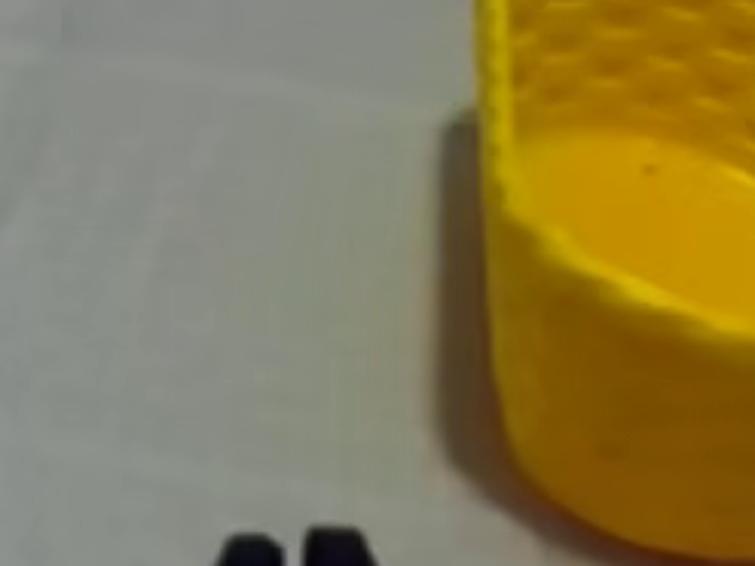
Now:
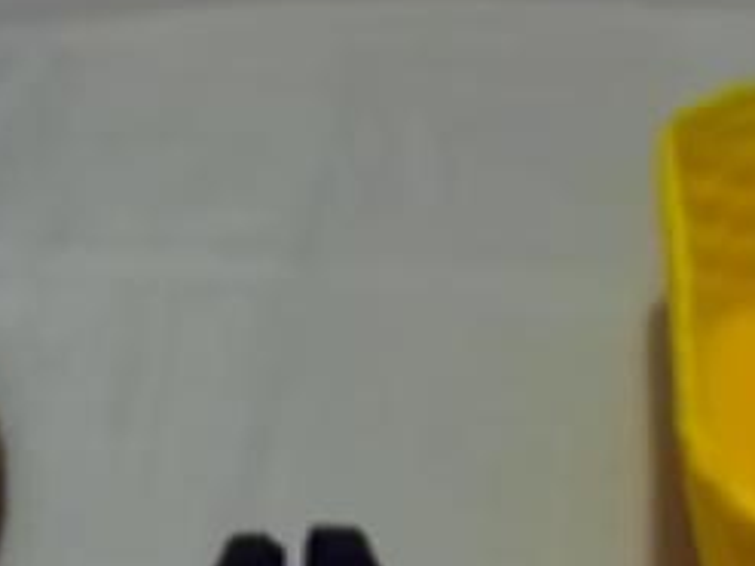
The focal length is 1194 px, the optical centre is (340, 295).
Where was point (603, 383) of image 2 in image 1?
[385, 191]
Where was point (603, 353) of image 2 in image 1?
[387, 161]
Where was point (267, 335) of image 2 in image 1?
[15, 110]
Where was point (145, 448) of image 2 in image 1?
out of view
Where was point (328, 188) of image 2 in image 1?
out of view
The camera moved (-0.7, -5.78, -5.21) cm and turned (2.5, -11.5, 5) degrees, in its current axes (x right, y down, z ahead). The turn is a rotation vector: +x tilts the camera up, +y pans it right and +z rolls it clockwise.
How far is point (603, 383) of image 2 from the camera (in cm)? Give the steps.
Same point in image 1: (385, 191)
Lens distortion: small
With the camera's turn undone = (385, 191) rotated by (-2.5, 11.5, -5) degrees = (622, 227)
Parallax in y = 227 - 383 = -156 px
Pixels from centre = 227 - 295 = -68 px
Depth = (focal length * move down - pixels from centre * move ahead) / parallax = (1194 * (-5.78) - (-68) * (-5.21)) / (-156) = (-6901.32 - 354.28) / (-156) = -7255.6 / (-156) = 46.5 cm
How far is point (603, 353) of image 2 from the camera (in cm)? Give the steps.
Same point in image 1: (387, 161)
Lens distortion: small
With the camera's turn undone = (387, 161) rotated by (-2.5, 11.5, -5) degrees = (621, 196)
Parallax in y = 196 - 353 = -157 px
Pixels from centre = 196 - 295 = -99 px
Depth = (focal length * move down - pixels from centre * move ahead) / parallax = (1194 * (-5.78) - (-99) * (-5.21)) / (-157) = (-6901.32 - 515.79) / (-157) = -7417.11 / (-157) = 47.2 cm
